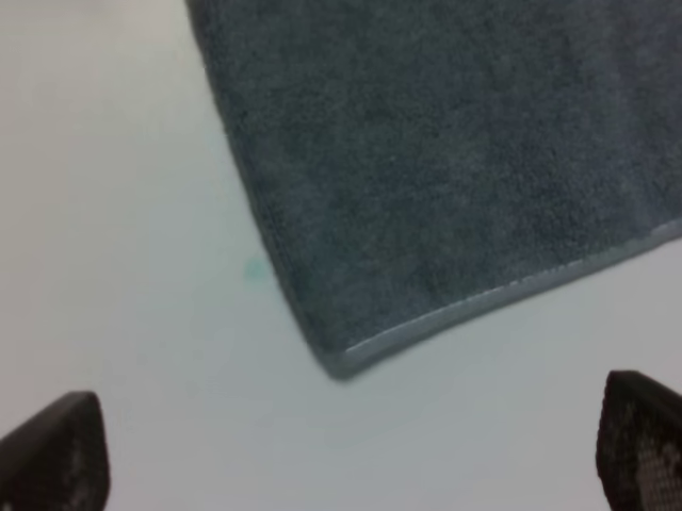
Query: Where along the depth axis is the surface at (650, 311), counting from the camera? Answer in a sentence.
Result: The distance between the lens and the surface at (650, 311) is 27.8 cm.
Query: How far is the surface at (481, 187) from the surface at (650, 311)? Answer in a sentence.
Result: Taking depth into account, the surface at (481, 187) and the surface at (650, 311) are 9.4 cm apart.
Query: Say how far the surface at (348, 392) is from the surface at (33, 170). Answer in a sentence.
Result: As the crow flies, the surface at (348, 392) to the surface at (33, 170) is 14.1 cm.
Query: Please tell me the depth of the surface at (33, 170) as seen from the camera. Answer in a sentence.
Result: As far as I can tell, the surface at (33, 170) is 23.2 cm from the camera.
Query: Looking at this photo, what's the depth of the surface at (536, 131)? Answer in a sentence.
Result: From the lens, the surface at (536, 131) is about 25.9 cm away.
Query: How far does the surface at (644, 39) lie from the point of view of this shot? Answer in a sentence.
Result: As far as I can tell, the surface at (644, 39) is 26.6 cm from the camera.
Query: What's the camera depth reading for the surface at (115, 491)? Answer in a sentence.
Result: The depth at the surface at (115, 491) is 24.0 cm.
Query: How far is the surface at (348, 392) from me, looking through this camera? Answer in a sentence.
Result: The estimated depth of the surface at (348, 392) from the camera is 25.5 cm.
